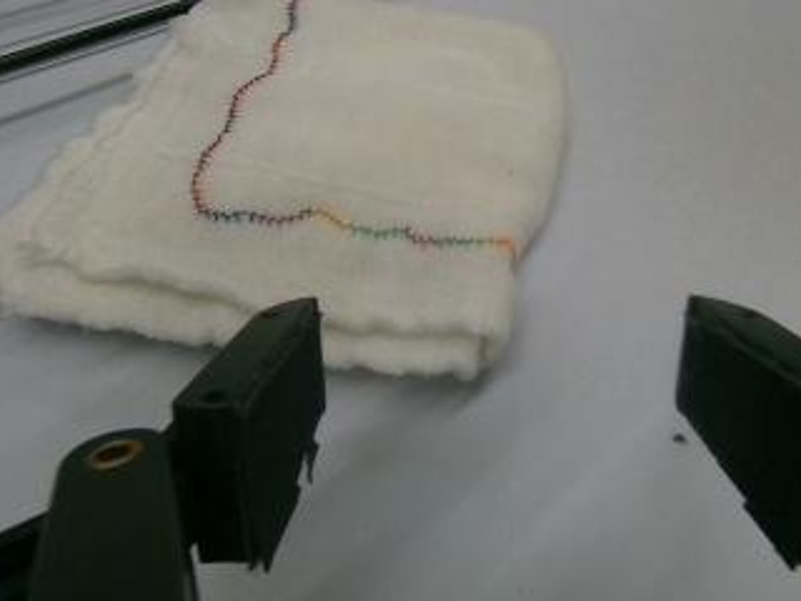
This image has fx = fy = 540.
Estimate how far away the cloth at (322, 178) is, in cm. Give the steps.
Real size ≈ 13.8 cm
Edge pixels: (73, 139), (545, 214)
Size in the image = √((545 − 73)² + (214 − 139)²) = 478 px
Depth = focal length × real size ÷ size in the image = 540 × 13.8 ÷ 478 = 15.6 cm
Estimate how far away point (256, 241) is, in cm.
14.0
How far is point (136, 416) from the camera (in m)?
0.125
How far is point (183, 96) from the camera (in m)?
0.165
